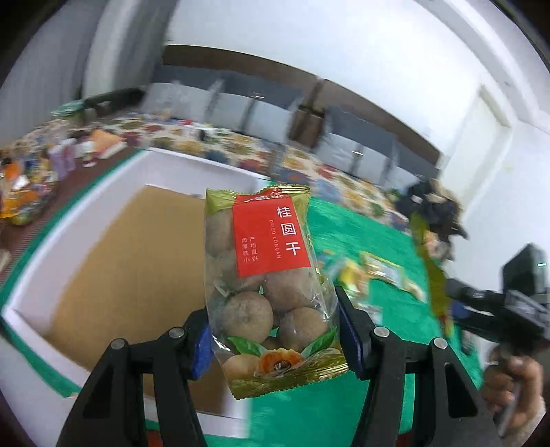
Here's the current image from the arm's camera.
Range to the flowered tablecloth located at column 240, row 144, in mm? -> roughly 1091 mm
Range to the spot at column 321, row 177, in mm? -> roughly 1132 mm
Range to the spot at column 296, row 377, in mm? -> roughly 85 mm
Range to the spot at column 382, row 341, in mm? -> roughly 67 mm
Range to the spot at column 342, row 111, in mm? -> roughly 1235 mm
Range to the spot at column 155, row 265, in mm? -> roughly 333 mm
